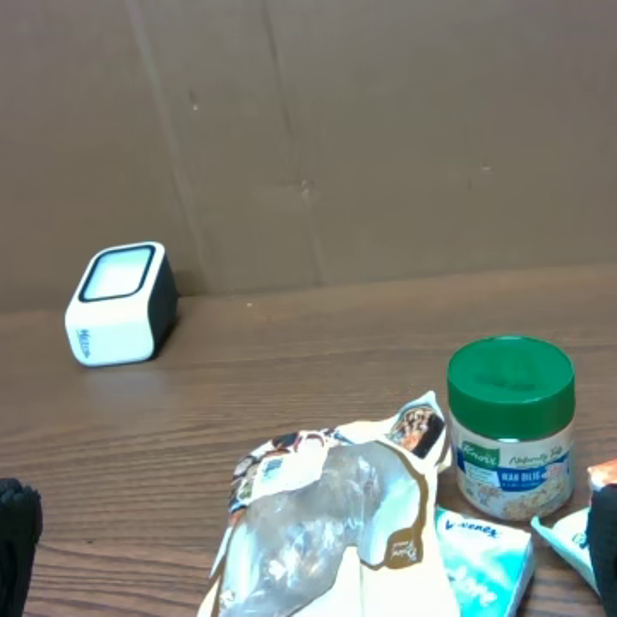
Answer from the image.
Find the left/right offset of the green-lidded container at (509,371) relative to the tips of the gripper. 9.7cm to the right
Tell me the gap between the fingertips and the small teal packet. 20.1cm
What is the depth value of the green-lidded container? 29.3cm
